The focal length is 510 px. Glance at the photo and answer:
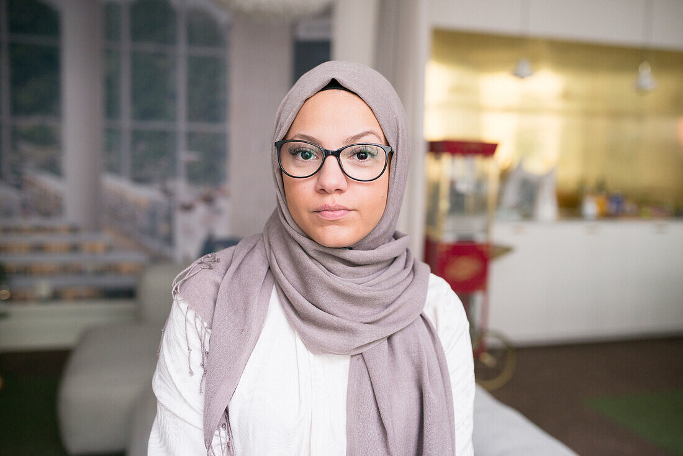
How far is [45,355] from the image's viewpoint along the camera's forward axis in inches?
133

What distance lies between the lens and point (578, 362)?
365 cm

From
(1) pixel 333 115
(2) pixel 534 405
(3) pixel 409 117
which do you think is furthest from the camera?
(2) pixel 534 405

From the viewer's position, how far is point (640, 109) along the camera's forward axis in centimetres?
447

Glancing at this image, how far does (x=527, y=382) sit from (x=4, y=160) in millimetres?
3945

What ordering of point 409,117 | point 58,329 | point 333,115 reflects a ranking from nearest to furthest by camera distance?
point 333,115 < point 409,117 < point 58,329

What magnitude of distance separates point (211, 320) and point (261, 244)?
215 mm

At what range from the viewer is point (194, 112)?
399cm

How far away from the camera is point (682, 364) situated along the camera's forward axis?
3.69 metres

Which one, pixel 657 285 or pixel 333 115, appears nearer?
pixel 333 115

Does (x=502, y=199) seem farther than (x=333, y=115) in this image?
Yes

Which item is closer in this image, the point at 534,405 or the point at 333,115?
the point at 333,115

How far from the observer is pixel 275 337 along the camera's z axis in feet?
3.40

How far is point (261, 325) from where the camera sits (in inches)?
40.2

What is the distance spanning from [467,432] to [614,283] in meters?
3.51

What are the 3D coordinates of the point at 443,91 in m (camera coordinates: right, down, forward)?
(0.78, -1.05, 3.93)

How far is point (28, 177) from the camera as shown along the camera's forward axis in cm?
373

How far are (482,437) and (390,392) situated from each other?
44 centimetres

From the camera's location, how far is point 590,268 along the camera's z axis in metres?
3.98

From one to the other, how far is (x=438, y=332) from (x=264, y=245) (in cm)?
43

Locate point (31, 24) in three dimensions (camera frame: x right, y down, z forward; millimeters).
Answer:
(-2201, -1446, 3619)

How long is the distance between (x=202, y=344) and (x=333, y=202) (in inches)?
14.8

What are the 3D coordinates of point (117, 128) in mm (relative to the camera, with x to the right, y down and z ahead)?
(-1697, -751, 3859)
